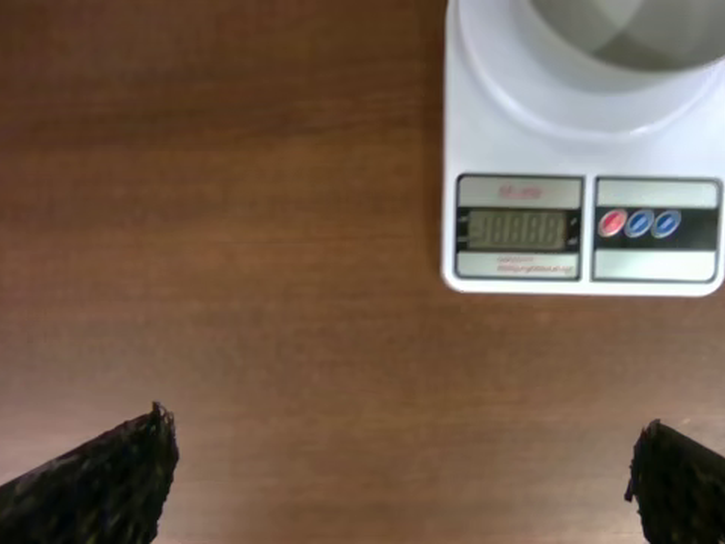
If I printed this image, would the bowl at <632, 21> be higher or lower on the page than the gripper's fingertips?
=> higher
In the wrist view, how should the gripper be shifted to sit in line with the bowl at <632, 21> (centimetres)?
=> right 11.2 centimetres, up 7.8 centimetres
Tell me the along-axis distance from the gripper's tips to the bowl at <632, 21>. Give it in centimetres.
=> 20.7 centimetres
